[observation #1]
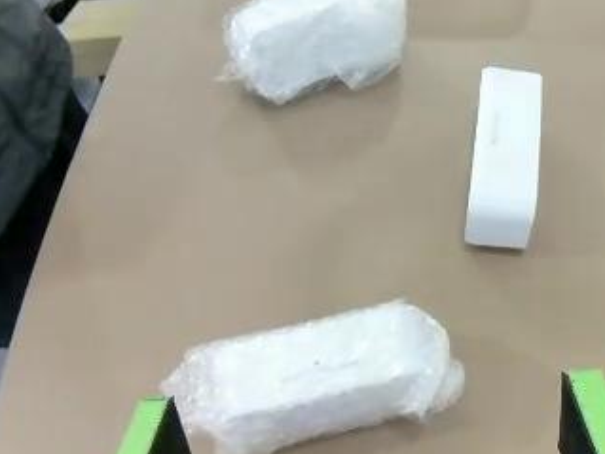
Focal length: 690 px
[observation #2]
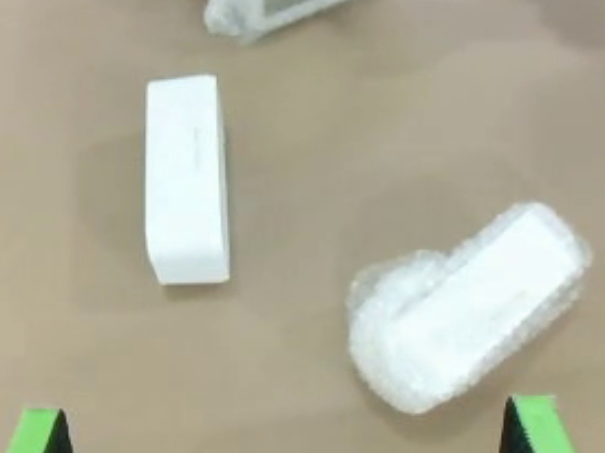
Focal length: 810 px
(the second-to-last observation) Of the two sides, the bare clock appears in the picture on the right.
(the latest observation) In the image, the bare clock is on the left.
